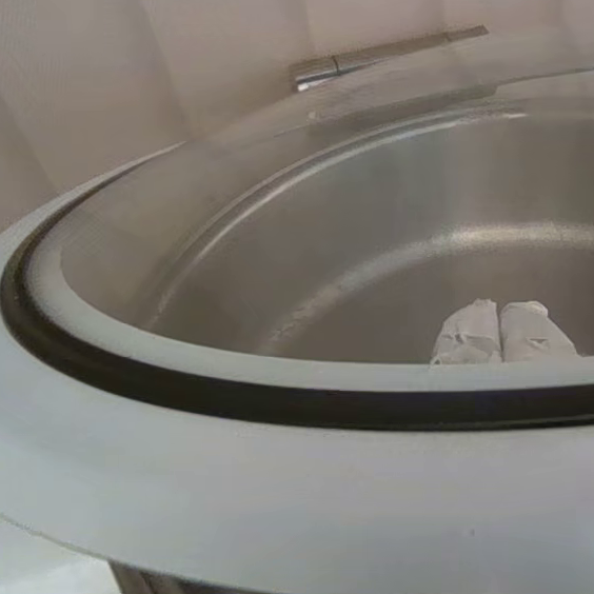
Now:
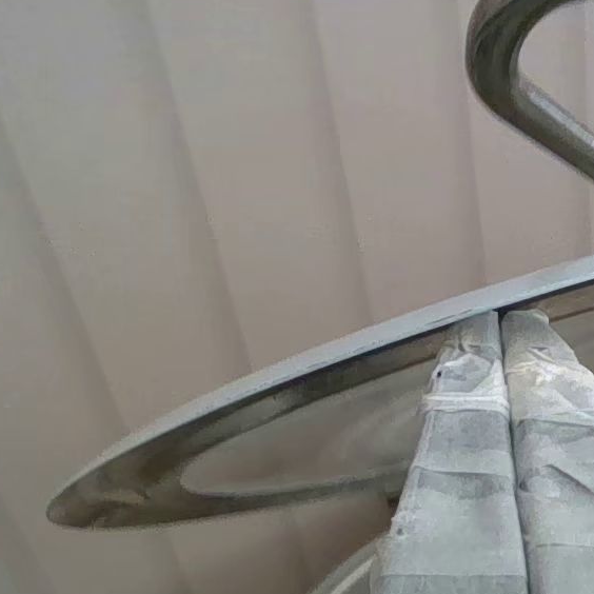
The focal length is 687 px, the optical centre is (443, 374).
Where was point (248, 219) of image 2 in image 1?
out of view
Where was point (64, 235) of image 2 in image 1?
out of view
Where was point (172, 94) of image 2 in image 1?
out of view
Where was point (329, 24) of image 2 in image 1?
out of view
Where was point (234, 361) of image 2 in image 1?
out of view
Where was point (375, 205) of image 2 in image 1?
out of view
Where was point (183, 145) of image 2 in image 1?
out of view
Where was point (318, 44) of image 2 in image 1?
out of view
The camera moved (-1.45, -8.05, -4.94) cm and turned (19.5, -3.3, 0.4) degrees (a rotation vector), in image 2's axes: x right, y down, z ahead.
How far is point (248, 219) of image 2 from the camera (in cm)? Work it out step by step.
Same point in image 1: out of view, so can't triangulate
Estimated depth ≈ 35.5 cm
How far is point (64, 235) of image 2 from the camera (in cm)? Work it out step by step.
Same point in image 1: out of view, so can't triangulate
Estimated depth ≈ 32.8 cm
